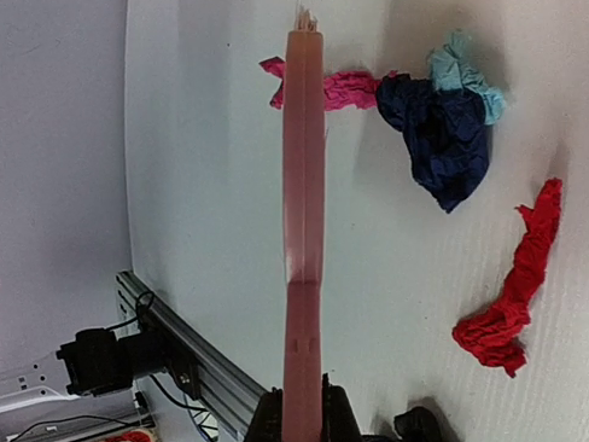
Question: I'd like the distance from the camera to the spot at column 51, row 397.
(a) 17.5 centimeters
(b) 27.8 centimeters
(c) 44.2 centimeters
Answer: (c) 44.2 centimeters

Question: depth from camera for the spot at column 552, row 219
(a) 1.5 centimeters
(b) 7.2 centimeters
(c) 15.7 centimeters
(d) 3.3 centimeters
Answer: (c) 15.7 centimeters

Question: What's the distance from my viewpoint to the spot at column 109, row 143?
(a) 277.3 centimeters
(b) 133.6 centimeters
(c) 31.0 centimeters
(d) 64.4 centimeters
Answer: (d) 64.4 centimeters

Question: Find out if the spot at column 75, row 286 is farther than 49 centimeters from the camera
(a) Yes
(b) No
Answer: (a) Yes

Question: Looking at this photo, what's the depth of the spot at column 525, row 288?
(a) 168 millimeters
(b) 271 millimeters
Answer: (a) 168 millimeters

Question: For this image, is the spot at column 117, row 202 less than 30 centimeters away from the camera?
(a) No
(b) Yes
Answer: (a) No

